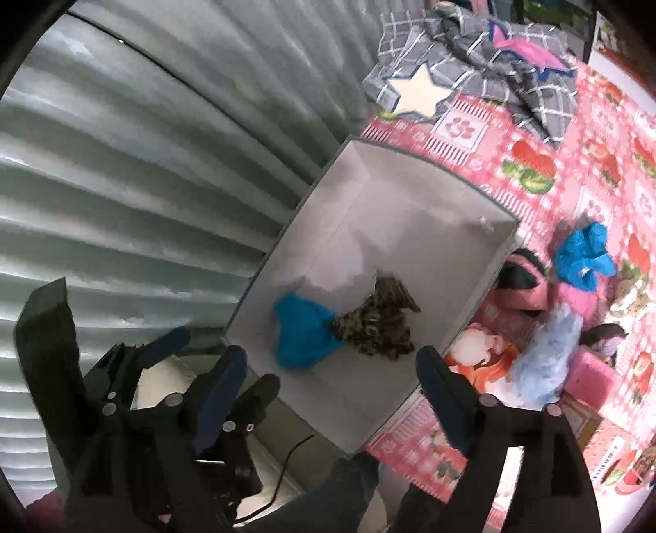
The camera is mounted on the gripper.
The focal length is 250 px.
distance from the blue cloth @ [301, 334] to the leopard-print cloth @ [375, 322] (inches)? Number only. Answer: 3.5
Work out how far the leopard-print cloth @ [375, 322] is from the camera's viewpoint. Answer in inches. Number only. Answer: 10.7
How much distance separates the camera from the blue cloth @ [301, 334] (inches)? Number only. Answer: 11.6
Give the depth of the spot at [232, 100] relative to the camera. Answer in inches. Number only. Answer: 19.5
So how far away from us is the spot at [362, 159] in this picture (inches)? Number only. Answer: 11.5
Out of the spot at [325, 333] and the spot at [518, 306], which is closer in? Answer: spot at [518, 306]
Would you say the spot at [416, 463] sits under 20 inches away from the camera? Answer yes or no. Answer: Yes
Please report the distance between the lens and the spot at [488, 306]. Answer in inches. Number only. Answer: 10.3
